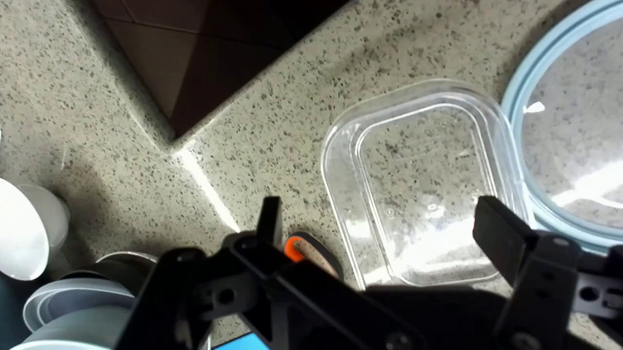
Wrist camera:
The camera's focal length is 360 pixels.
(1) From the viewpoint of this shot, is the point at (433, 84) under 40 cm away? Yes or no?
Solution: Yes.
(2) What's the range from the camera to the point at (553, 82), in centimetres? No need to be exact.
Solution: 26 cm.
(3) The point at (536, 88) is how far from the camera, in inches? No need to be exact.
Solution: 10 in.
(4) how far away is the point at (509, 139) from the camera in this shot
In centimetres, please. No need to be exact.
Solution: 27 cm.
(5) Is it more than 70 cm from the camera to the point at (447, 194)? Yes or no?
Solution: No.
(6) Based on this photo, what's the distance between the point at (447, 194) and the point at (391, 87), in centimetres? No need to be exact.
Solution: 10 cm.
